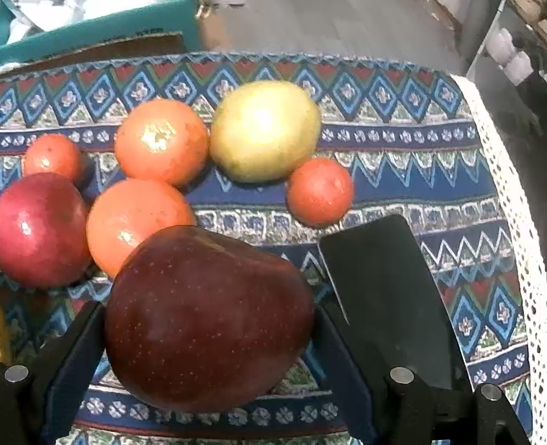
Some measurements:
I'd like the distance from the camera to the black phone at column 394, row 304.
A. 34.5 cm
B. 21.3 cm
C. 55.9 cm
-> B
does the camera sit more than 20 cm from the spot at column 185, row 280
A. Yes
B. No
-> B
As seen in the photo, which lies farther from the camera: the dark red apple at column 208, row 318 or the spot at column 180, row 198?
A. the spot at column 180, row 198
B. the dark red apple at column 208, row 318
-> A
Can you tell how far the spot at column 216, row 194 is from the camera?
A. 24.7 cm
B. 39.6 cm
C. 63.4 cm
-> A
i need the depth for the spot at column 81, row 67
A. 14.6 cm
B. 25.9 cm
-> B
